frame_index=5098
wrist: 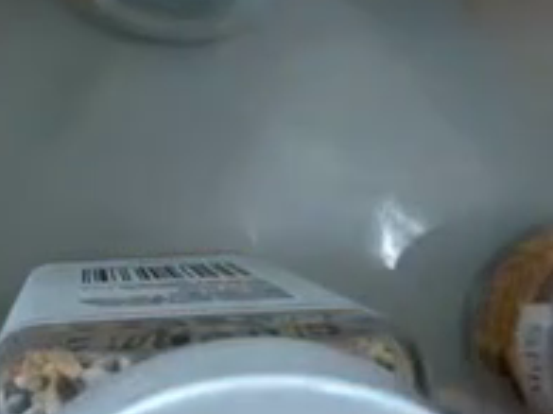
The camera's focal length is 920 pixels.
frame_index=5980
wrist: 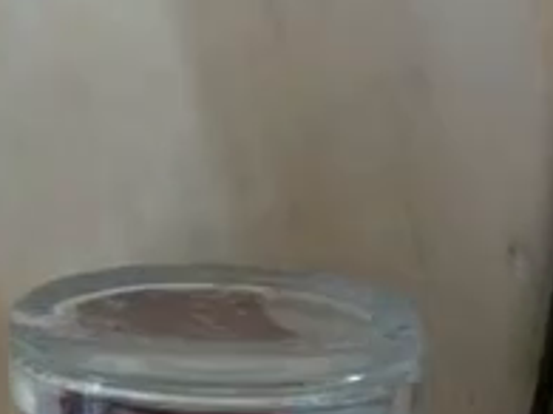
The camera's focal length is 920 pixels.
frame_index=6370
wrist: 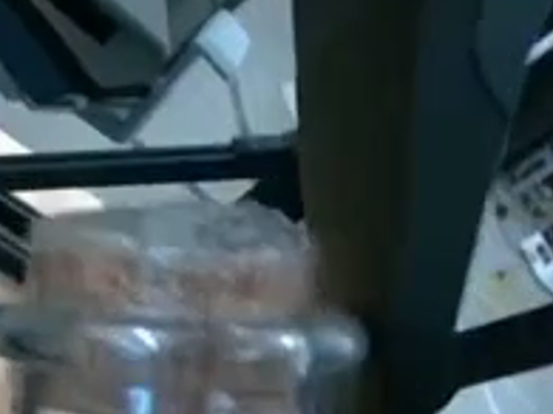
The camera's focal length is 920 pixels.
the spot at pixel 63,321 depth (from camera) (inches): 3.1
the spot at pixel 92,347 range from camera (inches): 3.0
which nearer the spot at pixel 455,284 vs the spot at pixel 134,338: spot at pixel 134,338
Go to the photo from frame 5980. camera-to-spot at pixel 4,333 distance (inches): 4.5
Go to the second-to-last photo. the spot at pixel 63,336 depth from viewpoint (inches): 3.1
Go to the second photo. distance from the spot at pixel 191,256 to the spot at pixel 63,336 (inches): 1.6
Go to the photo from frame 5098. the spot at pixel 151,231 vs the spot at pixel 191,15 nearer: spot at pixel 191,15
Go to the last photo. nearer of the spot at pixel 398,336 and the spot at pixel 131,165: spot at pixel 398,336
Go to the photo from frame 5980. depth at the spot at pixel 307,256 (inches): 4.8
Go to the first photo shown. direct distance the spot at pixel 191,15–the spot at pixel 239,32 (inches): 1.0
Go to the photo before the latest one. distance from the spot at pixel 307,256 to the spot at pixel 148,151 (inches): 1.0
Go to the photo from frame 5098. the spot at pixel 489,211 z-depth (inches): 7.4
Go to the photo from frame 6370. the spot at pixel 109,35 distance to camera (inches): 44.2
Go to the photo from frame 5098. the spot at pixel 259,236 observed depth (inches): 7.2
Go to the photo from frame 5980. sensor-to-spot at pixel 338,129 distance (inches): 4.8
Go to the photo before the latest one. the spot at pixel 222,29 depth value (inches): 4.6
